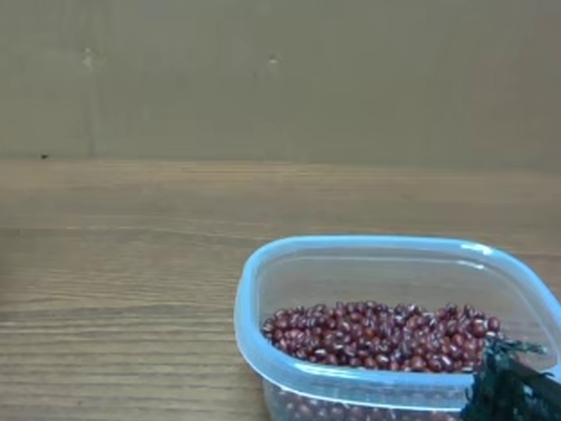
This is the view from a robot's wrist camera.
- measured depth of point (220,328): 394 millimeters
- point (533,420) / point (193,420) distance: 267 millimeters
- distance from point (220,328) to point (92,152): 319 millimeters
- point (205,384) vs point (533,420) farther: Point (205,384)
